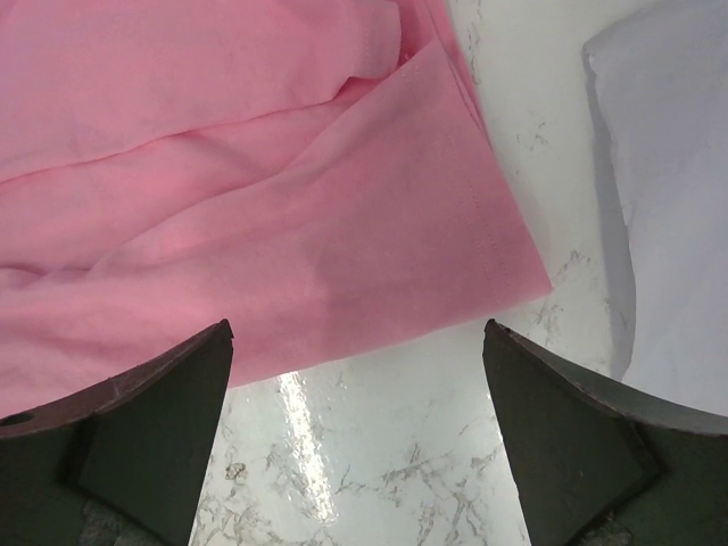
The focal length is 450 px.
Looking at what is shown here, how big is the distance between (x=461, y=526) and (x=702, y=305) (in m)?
0.145

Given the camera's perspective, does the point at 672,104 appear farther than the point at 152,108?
No

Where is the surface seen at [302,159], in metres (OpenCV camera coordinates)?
(-0.028, -0.054, 0.211)

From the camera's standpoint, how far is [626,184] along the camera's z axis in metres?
0.175

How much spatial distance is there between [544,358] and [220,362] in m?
0.093

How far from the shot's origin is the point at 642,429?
0.067 metres

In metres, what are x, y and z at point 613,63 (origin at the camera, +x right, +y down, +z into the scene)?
(0.104, -0.087, 0.182)

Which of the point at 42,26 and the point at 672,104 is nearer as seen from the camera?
the point at 672,104

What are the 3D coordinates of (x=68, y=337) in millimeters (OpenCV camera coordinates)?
(-158, 34, 238)

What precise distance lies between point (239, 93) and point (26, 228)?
0.140 meters

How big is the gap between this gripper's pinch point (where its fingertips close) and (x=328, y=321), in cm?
6.4

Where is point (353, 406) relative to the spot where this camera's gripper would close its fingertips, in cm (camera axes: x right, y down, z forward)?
(-0.2, 4.3, 6.6)

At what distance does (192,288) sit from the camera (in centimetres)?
22.3

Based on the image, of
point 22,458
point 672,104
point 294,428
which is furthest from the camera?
point 294,428

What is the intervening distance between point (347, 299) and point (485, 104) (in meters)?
0.109

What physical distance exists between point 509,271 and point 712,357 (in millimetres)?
92

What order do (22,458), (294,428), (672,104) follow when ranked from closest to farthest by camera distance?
(22,458)
(672,104)
(294,428)

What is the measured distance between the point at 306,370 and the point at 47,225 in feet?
0.531

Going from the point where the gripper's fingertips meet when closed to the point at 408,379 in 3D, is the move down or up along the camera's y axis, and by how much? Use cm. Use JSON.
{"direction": "down", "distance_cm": 2.9}

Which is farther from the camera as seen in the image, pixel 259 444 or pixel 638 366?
pixel 259 444

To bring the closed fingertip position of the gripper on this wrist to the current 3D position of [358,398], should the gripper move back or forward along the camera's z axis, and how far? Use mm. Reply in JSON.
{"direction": "forward", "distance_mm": 66}

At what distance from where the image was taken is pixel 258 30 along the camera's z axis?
216 mm

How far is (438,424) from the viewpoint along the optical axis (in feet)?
0.685

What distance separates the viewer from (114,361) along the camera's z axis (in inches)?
9.17

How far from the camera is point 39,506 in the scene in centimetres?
6.2

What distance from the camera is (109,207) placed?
232 mm

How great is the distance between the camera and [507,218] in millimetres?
197
